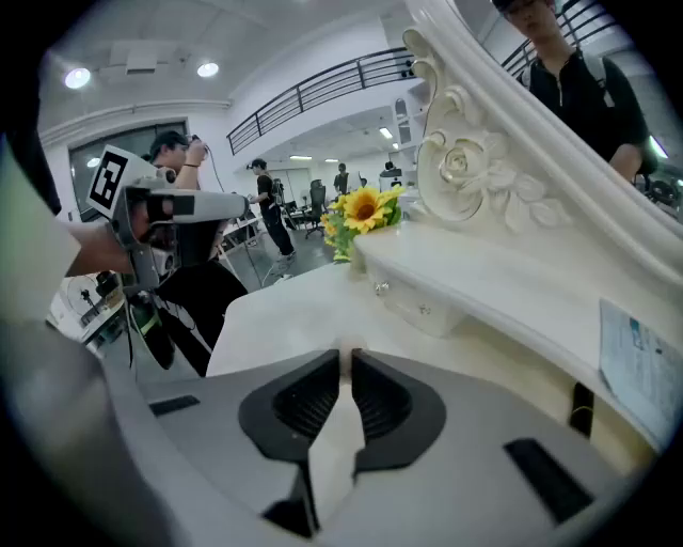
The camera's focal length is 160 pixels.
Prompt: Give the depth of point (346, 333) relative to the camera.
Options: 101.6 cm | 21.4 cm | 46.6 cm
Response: 21.4 cm

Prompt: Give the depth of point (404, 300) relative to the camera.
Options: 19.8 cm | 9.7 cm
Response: 19.8 cm

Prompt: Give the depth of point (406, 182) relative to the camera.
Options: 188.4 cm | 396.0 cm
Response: 188.4 cm

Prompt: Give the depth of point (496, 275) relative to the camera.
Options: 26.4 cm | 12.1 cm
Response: 12.1 cm

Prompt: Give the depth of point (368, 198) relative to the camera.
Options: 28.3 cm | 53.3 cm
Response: 28.3 cm

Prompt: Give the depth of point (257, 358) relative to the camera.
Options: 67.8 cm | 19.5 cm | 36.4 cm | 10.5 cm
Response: 19.5 cm

